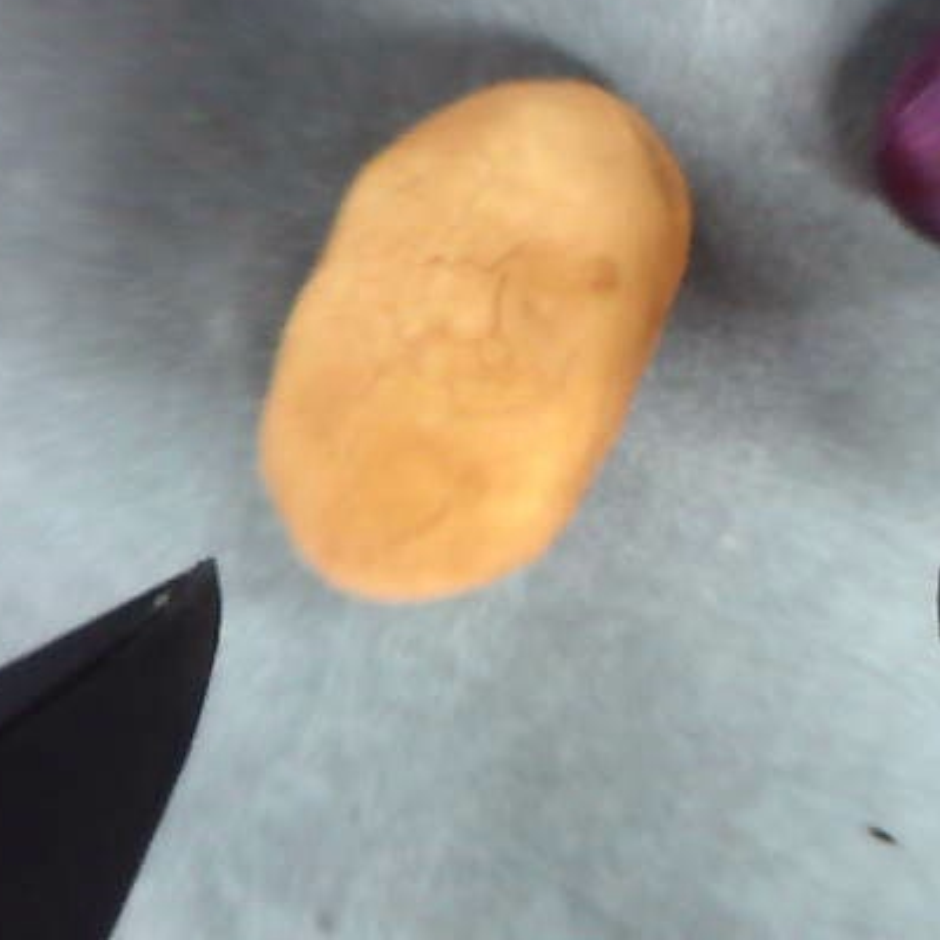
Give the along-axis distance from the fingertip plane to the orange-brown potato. 3.5 cm
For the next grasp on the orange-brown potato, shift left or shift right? left
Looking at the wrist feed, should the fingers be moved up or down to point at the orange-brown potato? up
